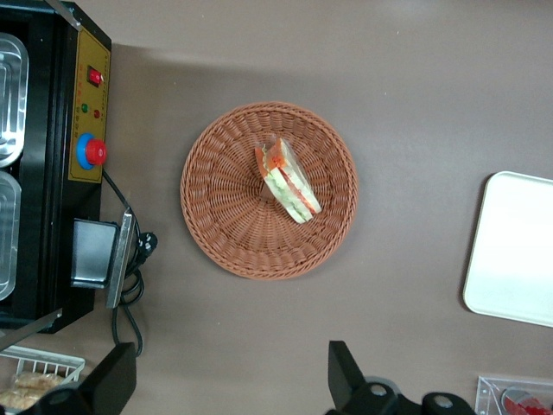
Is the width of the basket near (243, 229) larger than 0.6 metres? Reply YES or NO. NO.
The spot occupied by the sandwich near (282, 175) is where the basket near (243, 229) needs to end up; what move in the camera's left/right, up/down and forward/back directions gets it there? Right 0.069 metres, up 0.084 metres and back 0.110 metres.
